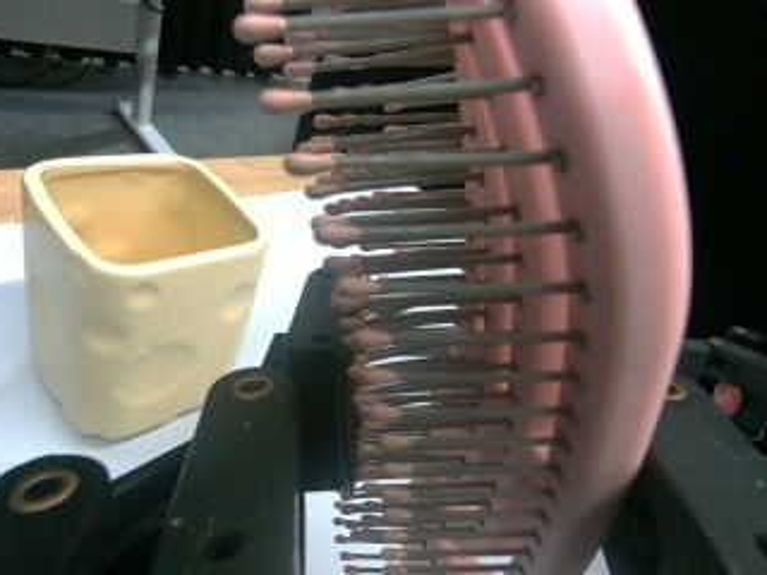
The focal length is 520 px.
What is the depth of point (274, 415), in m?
0.07
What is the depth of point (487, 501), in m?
0.08
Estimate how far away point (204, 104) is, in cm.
206.0
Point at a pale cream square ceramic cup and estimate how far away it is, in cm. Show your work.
Pixel: (145, 243)
Opposite edges: (139, 156), (155, 424)
Size in the image = √((155 - 139)² + (424 - 156)²) = 268 px
True size ≈ 12.9 cm
Distance = focal length × true size / size in the image = 520 × 12.9 / 268 = 25.0 cm
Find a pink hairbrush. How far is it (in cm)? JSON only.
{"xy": [511, 295], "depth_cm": 6.1}
